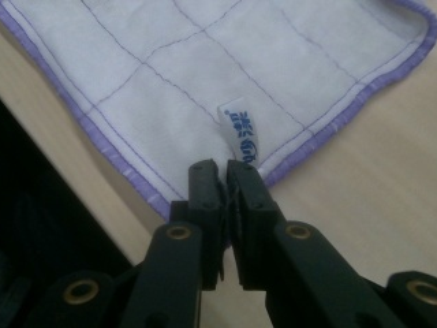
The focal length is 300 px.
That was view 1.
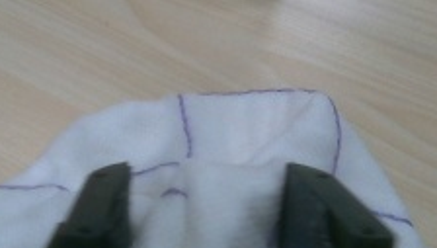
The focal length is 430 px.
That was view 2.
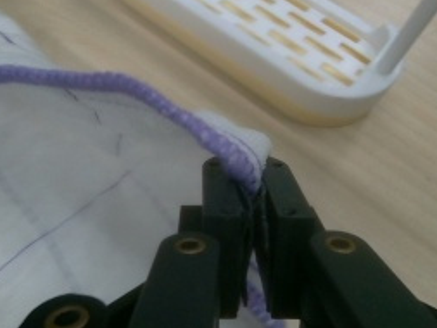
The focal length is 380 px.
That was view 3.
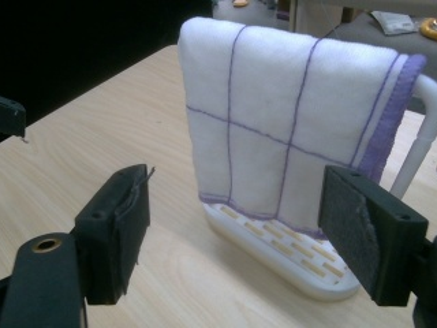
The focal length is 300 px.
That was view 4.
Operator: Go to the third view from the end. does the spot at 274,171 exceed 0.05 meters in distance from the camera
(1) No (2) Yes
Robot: 2
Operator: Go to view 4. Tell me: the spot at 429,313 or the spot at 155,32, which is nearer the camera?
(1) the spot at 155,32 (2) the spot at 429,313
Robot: 2
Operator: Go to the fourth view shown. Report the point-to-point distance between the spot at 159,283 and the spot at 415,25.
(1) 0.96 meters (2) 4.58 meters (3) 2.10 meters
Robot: 3
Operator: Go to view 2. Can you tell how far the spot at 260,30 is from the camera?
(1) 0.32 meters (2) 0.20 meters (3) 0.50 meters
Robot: 2
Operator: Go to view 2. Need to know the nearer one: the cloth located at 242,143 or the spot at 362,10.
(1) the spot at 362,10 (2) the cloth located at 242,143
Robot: 2
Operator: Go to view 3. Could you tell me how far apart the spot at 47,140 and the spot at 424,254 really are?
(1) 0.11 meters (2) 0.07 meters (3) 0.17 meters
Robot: 3
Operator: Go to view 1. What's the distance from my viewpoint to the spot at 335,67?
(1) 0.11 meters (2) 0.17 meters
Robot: 2
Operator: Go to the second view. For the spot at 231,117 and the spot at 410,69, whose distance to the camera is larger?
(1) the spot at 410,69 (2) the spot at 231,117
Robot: 1
